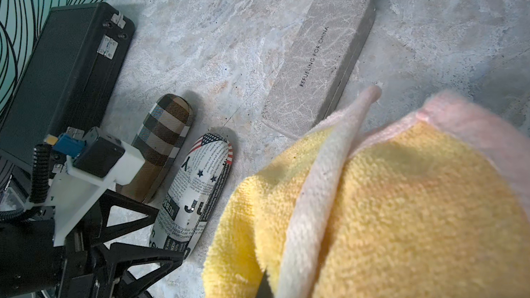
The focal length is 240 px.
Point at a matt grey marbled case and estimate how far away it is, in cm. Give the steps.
Location: (305, 94)
Edges: (291, 47), (349, 75)
Span in pixels = √((349 - 291)² + (75 - 47)²) = 64 px
Real span ≈ 7.2 cm
Distance from the camera = focal length · real span / span in pixels = 240 · 7.2 / 64 = 27.0 cm
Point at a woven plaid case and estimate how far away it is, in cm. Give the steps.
Location: (158, 141)
Edges: (135, 137), (174, 157)
Span in pixels = √((174 - 135)² + (157 - 137)²) = 44 px
Real span ≈ 5.8 cm
Distance from the camera = focal length · real span / span in pixels = 240 · 5.8 / 44 = 31.6 cm
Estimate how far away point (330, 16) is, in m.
0.264
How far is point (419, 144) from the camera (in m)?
0.083
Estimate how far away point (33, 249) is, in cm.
19.7
